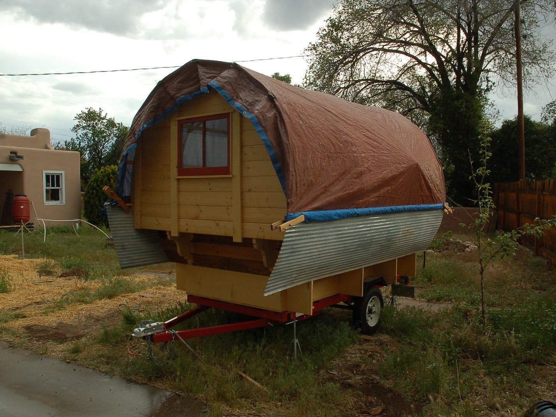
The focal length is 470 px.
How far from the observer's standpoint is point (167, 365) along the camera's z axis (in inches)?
201

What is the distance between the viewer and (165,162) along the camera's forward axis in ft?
19.6

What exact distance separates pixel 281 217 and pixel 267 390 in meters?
1.69

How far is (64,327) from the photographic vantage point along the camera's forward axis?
22.8 feet

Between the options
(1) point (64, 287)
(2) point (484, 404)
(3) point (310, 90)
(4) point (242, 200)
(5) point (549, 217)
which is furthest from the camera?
(5) point (549, 217)

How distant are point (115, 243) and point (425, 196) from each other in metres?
4.38

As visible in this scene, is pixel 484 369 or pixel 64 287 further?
pixel 64 287

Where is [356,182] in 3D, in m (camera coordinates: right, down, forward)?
(0.89, -0.30, 5.37)

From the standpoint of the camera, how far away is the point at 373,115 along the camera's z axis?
7008mm

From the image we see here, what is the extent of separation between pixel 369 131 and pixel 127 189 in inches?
128

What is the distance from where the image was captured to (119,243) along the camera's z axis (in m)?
6.12

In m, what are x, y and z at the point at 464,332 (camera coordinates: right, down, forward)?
(2.27, 1.50, 5.68)

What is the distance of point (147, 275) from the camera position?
36.0 ft

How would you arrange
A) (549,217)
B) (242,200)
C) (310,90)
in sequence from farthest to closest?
(549,217) → (310,90) → (242,200)

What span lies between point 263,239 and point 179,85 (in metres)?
2.07

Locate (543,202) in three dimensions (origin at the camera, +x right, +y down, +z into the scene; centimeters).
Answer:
(699, -15, 1228)

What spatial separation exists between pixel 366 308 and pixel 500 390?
2.14m

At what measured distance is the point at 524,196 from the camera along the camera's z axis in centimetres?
1456

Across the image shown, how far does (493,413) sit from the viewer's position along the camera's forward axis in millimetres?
4139

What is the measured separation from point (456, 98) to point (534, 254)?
11.1 m

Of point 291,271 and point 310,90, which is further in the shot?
point 310,90

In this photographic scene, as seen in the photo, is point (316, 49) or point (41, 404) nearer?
point (41, 404)

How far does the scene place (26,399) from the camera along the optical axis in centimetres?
465
